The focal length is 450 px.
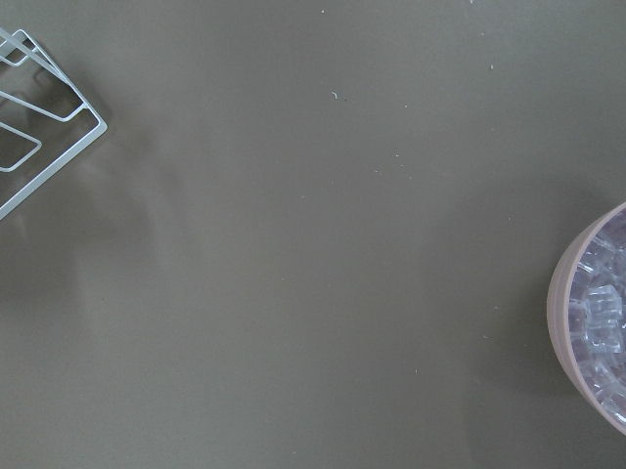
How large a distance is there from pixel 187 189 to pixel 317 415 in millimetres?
246

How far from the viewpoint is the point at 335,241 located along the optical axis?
430mm

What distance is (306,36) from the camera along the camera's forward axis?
44.7 centimetres

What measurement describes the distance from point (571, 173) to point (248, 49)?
0.33 metres

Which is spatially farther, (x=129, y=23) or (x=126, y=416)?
(x=129, y=23)

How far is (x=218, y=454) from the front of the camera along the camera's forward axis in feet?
1.37

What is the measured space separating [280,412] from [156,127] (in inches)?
11.66

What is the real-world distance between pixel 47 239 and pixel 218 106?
0.21m

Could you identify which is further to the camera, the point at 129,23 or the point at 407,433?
the point at 129,23

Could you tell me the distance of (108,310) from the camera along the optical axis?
0.43 metres

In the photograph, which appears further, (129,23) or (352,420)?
(129,23)

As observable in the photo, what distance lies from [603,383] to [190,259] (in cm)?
36.1

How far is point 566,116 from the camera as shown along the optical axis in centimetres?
43.4

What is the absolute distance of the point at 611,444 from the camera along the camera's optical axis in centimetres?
40.9

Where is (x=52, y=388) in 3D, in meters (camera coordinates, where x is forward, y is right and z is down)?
(0.426, -0.245, 0.142)

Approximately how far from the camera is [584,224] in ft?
1.40

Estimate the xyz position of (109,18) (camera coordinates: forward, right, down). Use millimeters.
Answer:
(453, -204, -219)

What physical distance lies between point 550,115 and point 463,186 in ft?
0.36

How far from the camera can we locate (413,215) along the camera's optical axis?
1.412 feet

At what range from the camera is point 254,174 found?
0.44 m

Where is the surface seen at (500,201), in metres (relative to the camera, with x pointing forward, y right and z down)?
(0.429, 0.176, -0.033)
